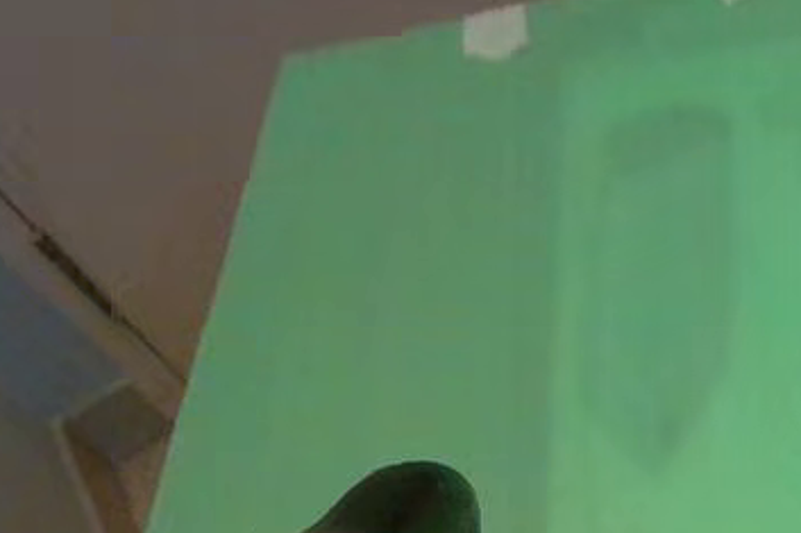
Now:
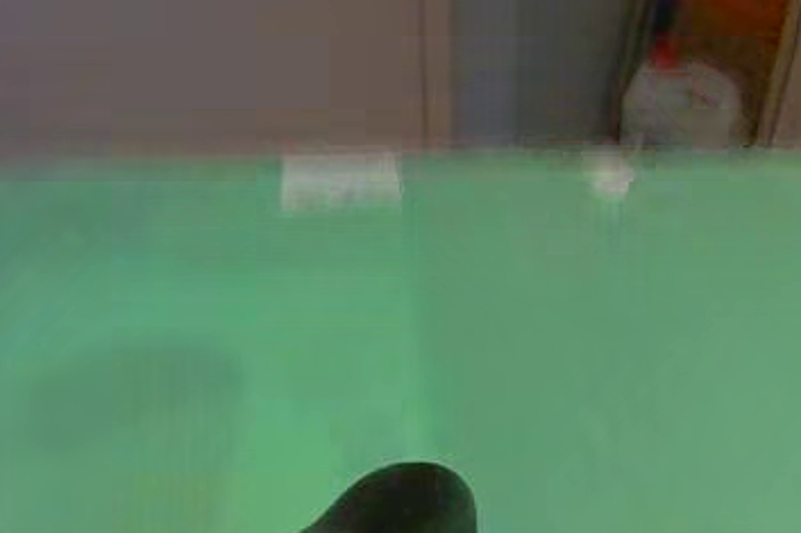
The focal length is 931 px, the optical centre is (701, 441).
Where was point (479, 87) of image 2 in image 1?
out of view
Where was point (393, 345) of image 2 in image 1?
out of view
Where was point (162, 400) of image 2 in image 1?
[682, 133]
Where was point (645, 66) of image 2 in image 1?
out of view
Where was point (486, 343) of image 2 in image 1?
out of view
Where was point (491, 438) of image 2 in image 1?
out of view
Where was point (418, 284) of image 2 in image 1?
out of view
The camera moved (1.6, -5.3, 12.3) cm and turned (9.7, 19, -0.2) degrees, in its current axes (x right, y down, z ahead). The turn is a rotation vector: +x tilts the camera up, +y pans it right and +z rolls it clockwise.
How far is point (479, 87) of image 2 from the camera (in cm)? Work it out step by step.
Same point in image 1: out of view, so can't triangulate
Estimated depth ≈ 103.4 cm
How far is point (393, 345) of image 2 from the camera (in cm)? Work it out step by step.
Same point in image 1: out of view, so can't triangulate
Estimated depth ≈ 29.8 cm
